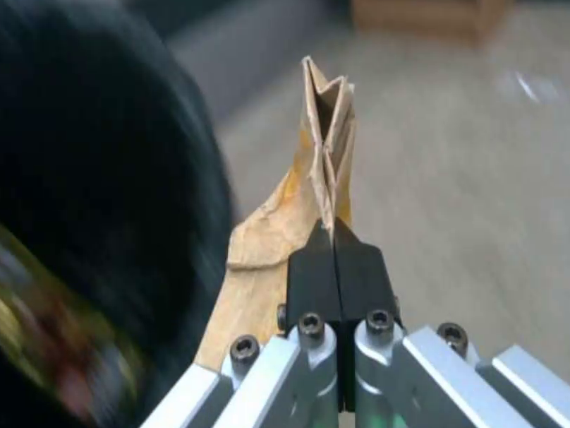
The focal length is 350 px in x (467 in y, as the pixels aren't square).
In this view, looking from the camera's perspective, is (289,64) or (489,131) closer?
(489,131)

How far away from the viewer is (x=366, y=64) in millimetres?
984

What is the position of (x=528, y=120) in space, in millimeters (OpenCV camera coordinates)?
(491, -141, 663)

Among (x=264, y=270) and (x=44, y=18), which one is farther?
(x=44, y=18)

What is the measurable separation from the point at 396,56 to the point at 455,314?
27.42 inches

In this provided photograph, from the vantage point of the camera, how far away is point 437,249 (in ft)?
1.70

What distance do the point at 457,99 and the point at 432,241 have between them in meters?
0.37

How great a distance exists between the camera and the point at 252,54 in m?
0.92

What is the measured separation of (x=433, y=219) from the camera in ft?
1.83

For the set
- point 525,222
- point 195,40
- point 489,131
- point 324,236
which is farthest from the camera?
point 195,40

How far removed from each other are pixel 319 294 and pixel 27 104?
0.902 ft

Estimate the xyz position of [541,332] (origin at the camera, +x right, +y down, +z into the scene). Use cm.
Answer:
(31.0, 10.7, 40.3)

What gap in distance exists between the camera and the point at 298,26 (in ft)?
3.46

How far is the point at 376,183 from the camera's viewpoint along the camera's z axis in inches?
25.49

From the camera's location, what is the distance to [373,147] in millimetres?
723

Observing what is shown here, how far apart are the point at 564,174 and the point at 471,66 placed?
1.253ft

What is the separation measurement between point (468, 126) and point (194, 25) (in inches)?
24.27

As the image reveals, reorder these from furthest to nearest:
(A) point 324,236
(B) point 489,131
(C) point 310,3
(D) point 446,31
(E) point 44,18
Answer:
(C) point 310,3
(D) point 446,31
(B) point 489,131
(E) point 44,18
(A) point 324,236

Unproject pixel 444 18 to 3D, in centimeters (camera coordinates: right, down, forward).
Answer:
(44.9, -41.1, 93.4)

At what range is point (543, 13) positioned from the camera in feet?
3.15

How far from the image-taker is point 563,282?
43.6 centimetres

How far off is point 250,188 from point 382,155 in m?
0.28

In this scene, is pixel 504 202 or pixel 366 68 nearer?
pixel 504 202
